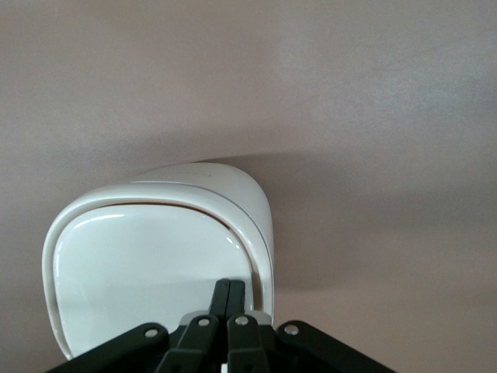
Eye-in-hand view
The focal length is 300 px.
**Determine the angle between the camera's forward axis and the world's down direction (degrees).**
13

